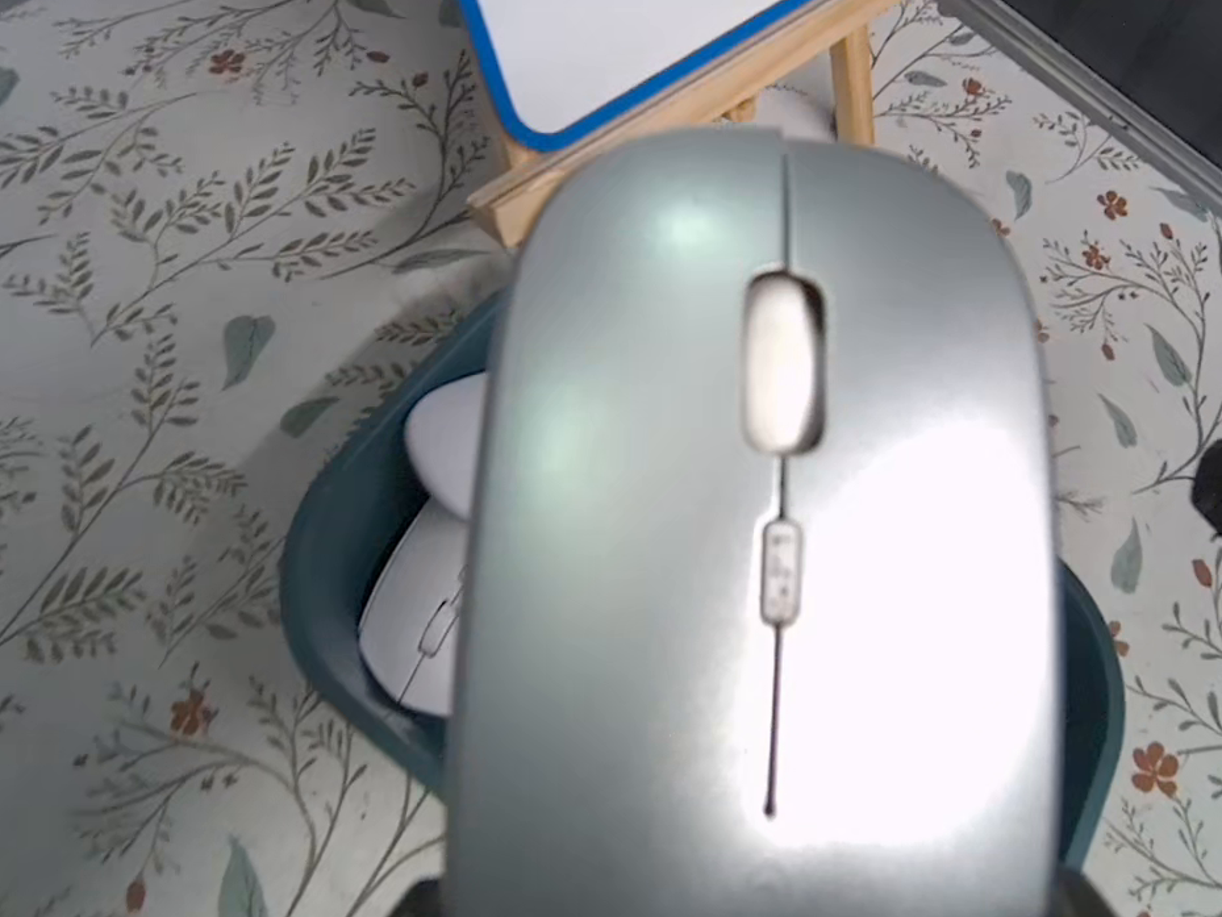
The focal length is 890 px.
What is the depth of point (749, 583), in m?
0.078
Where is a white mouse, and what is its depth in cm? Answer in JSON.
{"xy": [447, 420], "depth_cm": 27.9}
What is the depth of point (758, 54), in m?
0.339
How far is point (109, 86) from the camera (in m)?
0.393
